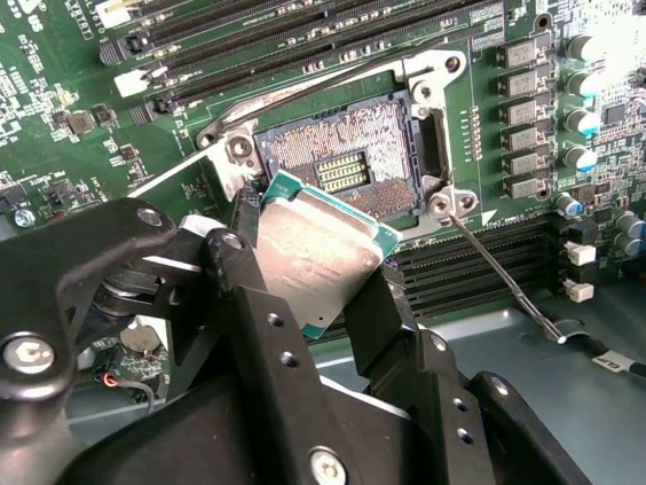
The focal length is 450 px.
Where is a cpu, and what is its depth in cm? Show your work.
Position in the image: (310, 248)
Edges: (261, 204), (359, 289)
Apparent span = √((359 − 261)² + (289 − 204)²) = 130 px
Physical span ≈ 4.3 cm
Depth = focal length × physical span ÷ apparent span = 450 × 4.3 ÷ 130 = 14.9 cm
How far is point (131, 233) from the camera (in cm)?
9.6
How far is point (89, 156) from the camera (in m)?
0.179
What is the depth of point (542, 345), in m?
0.204
